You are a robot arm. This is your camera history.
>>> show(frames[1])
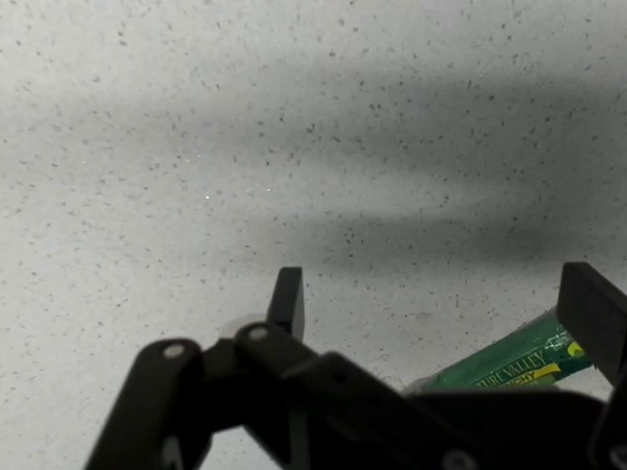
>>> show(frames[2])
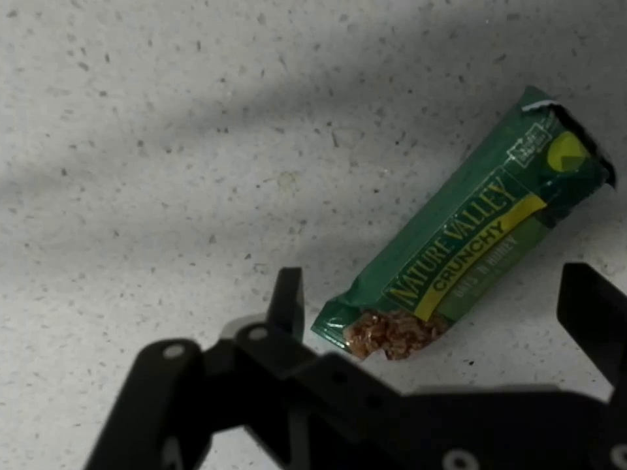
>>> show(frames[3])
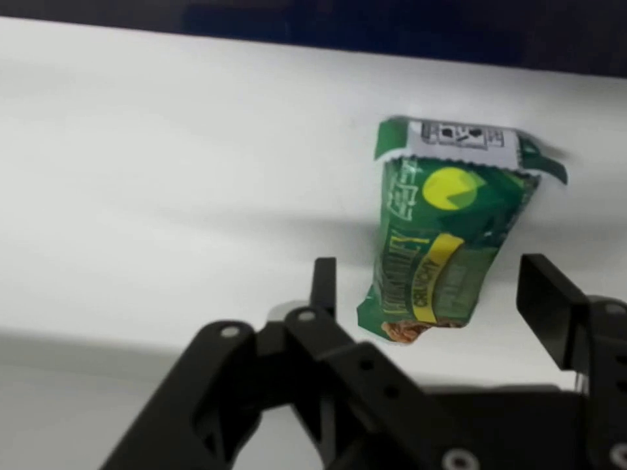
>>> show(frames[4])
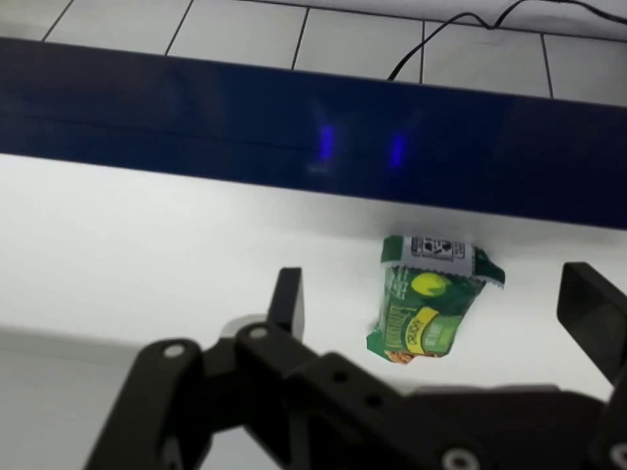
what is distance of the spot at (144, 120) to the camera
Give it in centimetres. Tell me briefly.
21.7 centimeters or so.
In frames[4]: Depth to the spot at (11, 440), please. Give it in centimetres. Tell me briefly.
Roughly 41.7 centimeters from the viewpoint.
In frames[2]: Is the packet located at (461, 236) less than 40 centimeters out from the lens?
Yes.
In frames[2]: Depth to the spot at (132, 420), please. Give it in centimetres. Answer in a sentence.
It's about 8.8 centimeters away.
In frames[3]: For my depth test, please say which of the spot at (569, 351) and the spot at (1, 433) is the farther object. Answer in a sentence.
The spot at (1, 433) is deeper.
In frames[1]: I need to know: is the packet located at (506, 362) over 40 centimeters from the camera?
No.
